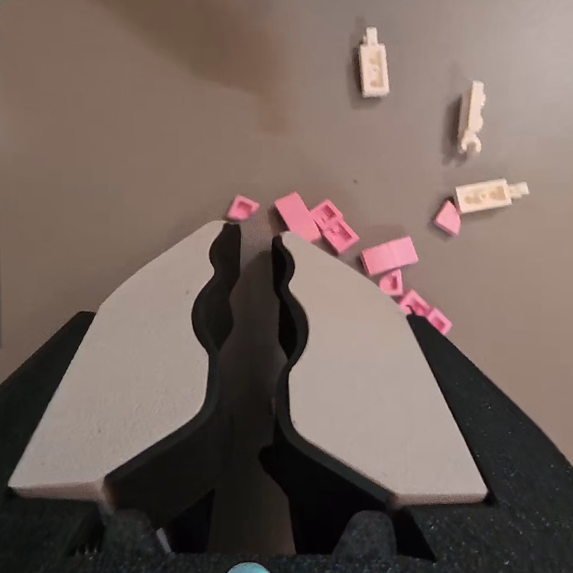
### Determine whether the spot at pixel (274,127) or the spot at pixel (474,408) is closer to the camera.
spot at pixel (474,408)

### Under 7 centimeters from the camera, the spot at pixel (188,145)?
nope

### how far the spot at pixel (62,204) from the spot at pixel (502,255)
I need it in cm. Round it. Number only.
14

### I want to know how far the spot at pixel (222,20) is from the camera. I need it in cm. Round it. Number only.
16

